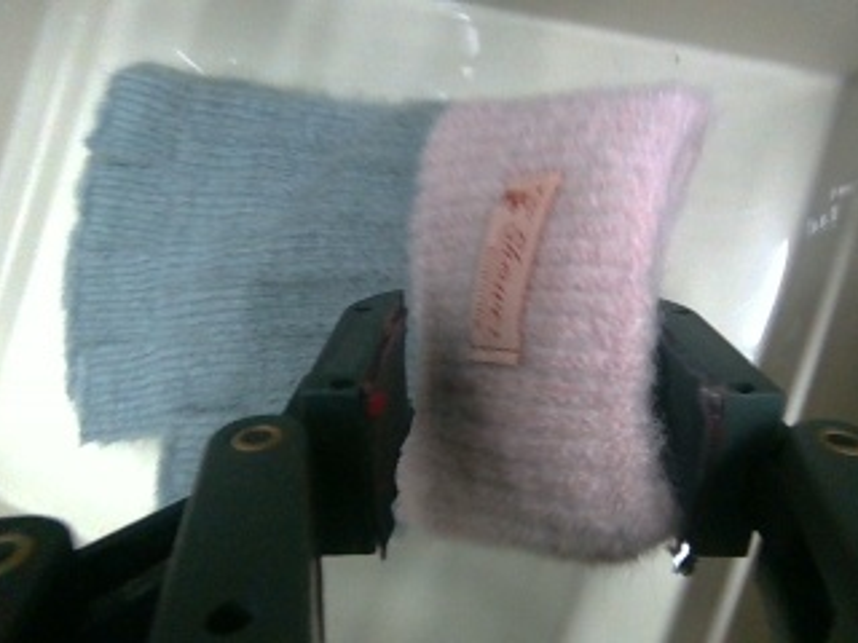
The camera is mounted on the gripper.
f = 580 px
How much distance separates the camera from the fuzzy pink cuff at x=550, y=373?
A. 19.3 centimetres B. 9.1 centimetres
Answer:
B
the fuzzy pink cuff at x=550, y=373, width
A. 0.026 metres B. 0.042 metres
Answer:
B
